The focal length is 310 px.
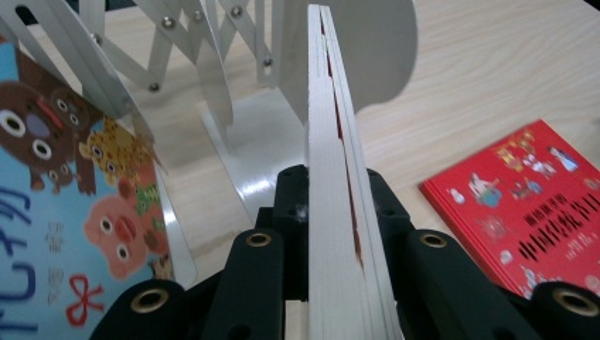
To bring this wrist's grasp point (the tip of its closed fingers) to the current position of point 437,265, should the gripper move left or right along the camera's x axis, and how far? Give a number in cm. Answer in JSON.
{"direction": "right", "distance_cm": 1.9}

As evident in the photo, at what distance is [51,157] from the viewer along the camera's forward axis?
0.510 ft

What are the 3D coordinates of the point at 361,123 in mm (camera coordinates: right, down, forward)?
(62, -47, 312)

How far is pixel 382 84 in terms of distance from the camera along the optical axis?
0.185 meters

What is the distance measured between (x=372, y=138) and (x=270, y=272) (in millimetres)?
260

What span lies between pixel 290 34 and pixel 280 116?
81 millimetres

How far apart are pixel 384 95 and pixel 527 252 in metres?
0.186

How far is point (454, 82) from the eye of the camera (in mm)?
359

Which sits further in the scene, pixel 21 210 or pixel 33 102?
pixel 33 102

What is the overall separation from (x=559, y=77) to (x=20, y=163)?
531 mm

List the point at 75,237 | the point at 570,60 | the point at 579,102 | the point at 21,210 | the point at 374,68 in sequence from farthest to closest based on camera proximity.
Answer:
1. the point at 570,60
2. the point at 579,102
3. the point at 374,68
4. the point at 75,237
5. the point at 21,210

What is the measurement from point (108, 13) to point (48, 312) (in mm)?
359

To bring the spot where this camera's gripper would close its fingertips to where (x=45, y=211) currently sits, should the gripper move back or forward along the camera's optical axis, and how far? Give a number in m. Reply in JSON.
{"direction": "forward", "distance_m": 0.026}

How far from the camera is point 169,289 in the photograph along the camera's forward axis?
0.061m

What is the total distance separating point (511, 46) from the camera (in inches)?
16.06

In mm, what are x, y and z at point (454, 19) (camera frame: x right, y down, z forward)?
(216, -211, 425)

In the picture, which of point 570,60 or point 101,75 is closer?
point 101,75

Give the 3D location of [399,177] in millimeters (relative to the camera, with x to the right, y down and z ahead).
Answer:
(92, 7, 285)

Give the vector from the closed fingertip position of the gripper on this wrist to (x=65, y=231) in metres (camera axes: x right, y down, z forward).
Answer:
(-0.122, 0.022, 0.032)

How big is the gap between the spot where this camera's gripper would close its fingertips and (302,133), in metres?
0.187

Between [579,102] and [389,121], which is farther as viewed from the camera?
[579,102]

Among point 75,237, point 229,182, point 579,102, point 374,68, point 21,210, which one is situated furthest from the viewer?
point 579,102

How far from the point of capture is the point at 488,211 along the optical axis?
0.265 meters

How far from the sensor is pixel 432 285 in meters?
0.059

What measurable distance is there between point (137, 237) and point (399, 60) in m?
0.192

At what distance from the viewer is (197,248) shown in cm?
23.4

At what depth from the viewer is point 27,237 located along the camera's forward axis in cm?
12.7
